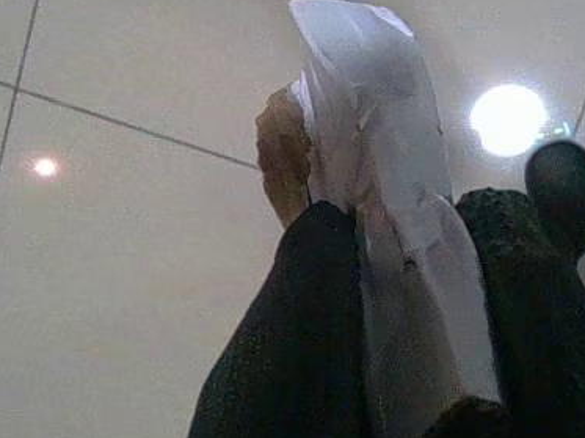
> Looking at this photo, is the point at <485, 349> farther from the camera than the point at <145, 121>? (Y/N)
N
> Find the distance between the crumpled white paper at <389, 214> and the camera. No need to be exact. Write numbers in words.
seventy-eight millimetres
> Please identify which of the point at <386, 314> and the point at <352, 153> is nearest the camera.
the point at <386, 314>
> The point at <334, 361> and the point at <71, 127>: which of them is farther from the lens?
the point at <71, 127>
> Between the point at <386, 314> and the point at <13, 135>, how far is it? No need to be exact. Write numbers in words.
six hundred eighty-five millimetres
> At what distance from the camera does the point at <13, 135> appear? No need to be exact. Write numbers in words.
six hundred eighty-one millimetres
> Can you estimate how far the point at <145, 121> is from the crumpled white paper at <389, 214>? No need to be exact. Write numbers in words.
five hundred ninety-five millimetres
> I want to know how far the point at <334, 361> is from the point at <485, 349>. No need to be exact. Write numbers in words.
fifteen millimetres
